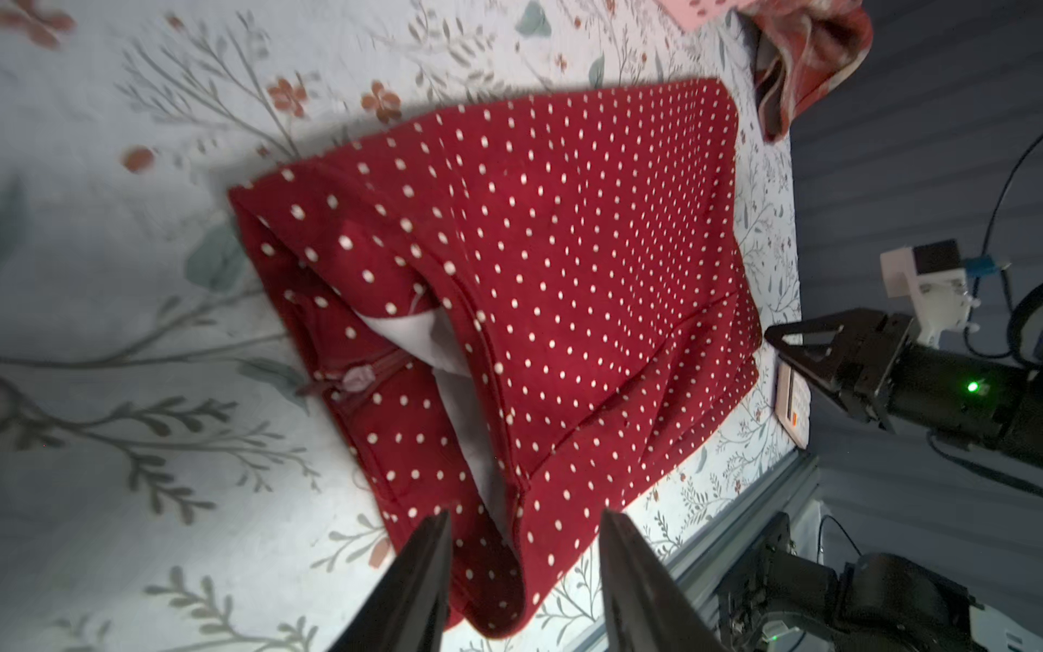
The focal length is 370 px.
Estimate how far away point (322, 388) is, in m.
0.133
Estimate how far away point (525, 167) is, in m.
0.194
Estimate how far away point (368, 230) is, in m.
0.123
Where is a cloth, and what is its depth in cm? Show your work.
Location: (538, 215)
Opposite edges: (455, 106), (643, 491)
Span in pixels = √((643 - 455)² + (491 - 106)²) = 428 px
True span ≈ 24.2 cm
Distance from the camera = focal length · true span / span in pixels = 370 · 24.2 / 428 = 20.9 cm
